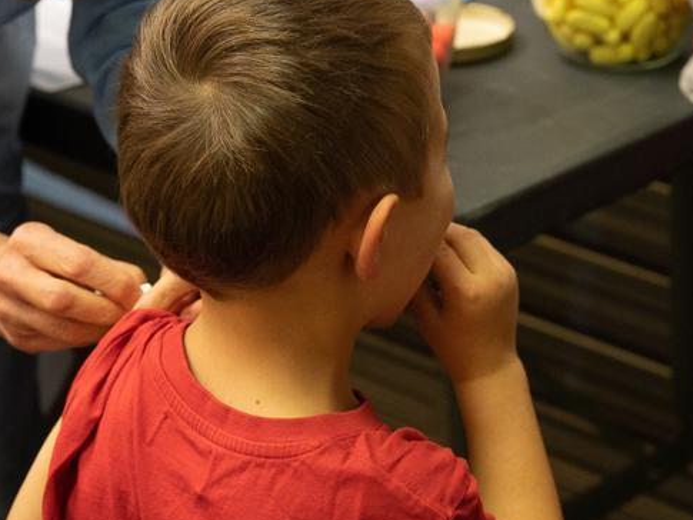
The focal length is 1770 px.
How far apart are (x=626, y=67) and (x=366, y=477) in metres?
0.76

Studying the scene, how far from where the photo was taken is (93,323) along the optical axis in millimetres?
1168

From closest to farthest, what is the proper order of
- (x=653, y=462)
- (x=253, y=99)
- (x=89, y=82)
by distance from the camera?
1. (x=253, y=99)
2. (x=89, y=82)
3. (x=653, y=462)

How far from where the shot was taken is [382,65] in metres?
0.91

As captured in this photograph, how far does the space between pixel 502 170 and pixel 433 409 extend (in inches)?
45.6

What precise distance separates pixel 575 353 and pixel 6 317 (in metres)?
1.34

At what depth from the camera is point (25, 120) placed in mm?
1662

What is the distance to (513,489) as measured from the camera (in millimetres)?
1007

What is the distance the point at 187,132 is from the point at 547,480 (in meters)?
0.30

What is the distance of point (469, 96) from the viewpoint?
60.7 inches

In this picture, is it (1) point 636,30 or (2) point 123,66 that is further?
(1) point 636,30

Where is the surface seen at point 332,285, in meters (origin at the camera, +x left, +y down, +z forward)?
(0.01, 0.01, 0.96)

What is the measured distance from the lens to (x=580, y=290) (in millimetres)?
2381

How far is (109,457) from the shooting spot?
1005 millimetres

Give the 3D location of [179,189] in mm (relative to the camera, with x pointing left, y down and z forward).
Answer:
(84, -36, 913)

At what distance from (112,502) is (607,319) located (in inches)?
57.6

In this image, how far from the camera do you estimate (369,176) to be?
0.91m

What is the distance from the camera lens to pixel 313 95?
34.8 inches

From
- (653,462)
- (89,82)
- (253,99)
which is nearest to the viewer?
(253,99)

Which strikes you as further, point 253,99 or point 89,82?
point 89,82

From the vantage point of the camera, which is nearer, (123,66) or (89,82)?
(123,66)

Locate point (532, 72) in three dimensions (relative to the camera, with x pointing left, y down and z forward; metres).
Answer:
(-0.17, -0.17, 1.59)

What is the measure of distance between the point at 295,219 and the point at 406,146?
0.07 metres
